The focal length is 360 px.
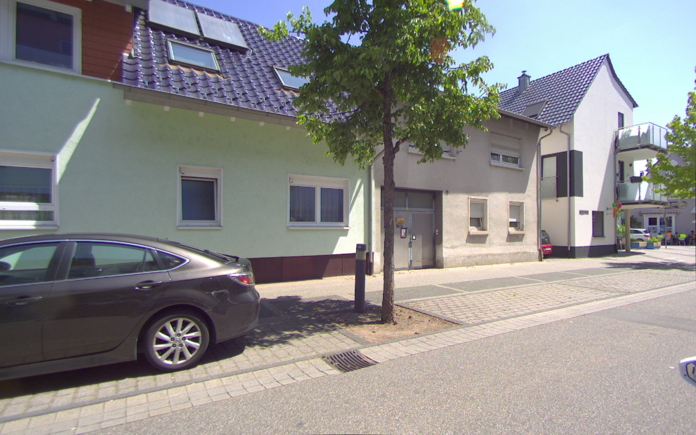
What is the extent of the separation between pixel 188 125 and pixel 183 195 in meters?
1.58

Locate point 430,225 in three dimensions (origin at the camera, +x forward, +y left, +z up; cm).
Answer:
(1328, -296, -19)

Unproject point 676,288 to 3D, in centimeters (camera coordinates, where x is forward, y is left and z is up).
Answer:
(901, -822, -164)

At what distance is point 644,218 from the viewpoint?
36261mm

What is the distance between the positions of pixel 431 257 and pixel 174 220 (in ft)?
28.8

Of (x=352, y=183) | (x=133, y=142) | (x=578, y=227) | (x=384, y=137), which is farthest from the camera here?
(x=578, y=227)

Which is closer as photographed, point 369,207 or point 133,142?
point 133,142

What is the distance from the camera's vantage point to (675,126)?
16086mm

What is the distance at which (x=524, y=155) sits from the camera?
16.2 metres

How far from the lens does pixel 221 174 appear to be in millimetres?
8808

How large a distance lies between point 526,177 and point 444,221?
566 cm

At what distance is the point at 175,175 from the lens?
27.4 feet

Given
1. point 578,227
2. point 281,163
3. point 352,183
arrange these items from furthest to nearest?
point 578,227, point 352,183, point 281,163

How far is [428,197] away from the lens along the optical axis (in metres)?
13.4

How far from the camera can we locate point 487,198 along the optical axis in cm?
1465

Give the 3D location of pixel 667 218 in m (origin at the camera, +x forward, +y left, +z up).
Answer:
(35.10, -31.11, 0.15)

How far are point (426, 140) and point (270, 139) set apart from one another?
4.25 meters

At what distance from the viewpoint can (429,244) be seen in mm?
13307

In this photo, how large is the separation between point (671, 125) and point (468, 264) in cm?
1162

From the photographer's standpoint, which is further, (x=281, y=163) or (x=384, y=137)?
(x=281, y=163)

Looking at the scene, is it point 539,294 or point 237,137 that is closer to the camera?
point 539,294

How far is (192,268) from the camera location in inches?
158

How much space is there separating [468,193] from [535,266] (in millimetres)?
3570
